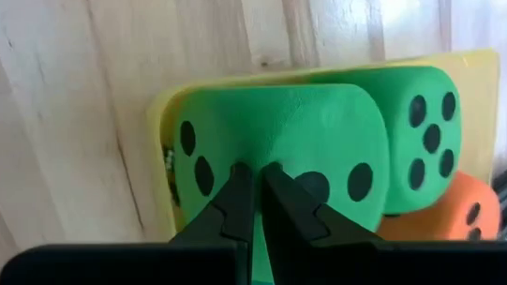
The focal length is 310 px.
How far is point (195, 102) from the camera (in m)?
0.13
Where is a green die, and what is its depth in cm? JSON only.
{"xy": [311, 127], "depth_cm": 11.3}
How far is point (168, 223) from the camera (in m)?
0.19
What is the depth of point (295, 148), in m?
0.11
